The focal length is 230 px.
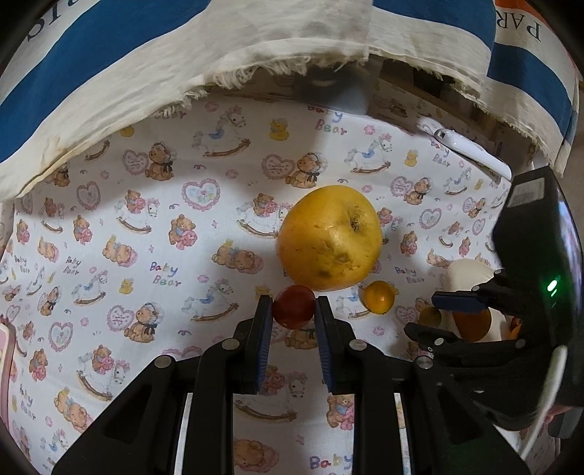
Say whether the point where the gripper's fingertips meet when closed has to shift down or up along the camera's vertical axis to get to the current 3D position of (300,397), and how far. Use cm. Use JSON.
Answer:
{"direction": "down", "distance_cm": 7.1}

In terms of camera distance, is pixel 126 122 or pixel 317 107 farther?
pixel 317 107

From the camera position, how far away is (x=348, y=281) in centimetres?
16.6

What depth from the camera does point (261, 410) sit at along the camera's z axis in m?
0.12

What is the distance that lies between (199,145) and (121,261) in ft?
0.47

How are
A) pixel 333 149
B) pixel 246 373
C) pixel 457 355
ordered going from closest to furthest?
1. pixel 246 373
2. pixel 457 355
3. pixel 333 149

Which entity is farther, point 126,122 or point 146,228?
point 146,228

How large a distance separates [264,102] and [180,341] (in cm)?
19.4

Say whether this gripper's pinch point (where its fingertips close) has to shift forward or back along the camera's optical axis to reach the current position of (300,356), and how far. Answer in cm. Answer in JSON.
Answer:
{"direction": "forward", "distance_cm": 2.2}

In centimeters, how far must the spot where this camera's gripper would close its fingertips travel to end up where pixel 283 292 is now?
1.1

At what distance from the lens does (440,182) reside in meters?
0.21

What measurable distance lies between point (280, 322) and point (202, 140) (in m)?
0.15

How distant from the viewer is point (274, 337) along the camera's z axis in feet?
0.53

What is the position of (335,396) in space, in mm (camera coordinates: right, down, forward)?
(32, 109, 130)

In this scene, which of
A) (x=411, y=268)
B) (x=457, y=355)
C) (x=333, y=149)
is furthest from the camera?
(x=411, y=268)

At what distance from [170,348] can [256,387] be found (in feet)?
0.36

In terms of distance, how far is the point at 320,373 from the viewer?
0.471ft

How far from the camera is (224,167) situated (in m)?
0.18

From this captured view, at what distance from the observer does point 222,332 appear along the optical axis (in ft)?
0.52

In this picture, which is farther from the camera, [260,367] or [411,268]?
[411,268]

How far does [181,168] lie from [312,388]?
0.668 ft

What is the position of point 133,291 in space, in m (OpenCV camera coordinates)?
(-0.144, 0.043, 0.165)

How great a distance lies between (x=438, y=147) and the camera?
0.18 m

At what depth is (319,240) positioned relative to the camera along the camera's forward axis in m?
0.15

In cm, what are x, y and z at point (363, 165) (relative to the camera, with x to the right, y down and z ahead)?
(6.8, -7.3, 19.3)

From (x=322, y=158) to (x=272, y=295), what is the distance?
0.418ft

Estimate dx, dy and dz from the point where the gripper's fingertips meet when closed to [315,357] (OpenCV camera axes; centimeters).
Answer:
(1.9, 5.1, 2.3)
